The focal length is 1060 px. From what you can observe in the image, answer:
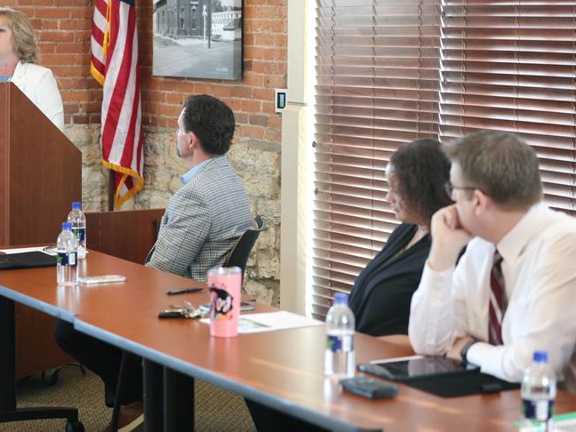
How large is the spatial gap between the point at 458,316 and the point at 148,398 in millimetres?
996

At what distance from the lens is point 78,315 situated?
3075mm

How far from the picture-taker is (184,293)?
3.43 meters

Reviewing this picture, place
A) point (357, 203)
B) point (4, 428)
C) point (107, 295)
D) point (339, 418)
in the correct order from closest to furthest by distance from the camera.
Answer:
point (339, 418) → point (107, 295) → point (4, 428) → point (357, 203)

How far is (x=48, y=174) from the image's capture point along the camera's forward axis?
4.78 meters

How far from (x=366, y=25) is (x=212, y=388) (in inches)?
74.3

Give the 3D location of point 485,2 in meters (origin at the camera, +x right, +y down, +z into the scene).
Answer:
(0.83, -0.90, 4.45)

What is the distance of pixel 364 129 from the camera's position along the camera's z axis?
17.0 feet

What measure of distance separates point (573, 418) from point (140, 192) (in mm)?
4753

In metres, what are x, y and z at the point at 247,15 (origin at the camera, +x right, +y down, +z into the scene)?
(-0.22, -1.08, 5.69)

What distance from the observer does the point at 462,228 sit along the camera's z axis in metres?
2.76

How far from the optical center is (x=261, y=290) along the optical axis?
583cm

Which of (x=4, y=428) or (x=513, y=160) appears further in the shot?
(x=4, y=428)

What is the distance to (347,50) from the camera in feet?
17.1

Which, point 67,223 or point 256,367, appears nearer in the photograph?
point 256,367

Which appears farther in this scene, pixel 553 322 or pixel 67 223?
pixel 67 223

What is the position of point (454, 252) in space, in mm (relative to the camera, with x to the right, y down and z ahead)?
(430, 95, 2737)

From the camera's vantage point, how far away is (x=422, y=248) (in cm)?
316

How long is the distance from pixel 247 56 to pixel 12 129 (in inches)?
62.3

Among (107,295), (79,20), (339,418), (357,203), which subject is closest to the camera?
(339,418)

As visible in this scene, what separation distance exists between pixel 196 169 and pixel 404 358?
5.67 ft

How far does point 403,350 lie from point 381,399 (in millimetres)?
510

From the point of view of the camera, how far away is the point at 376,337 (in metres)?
3.10
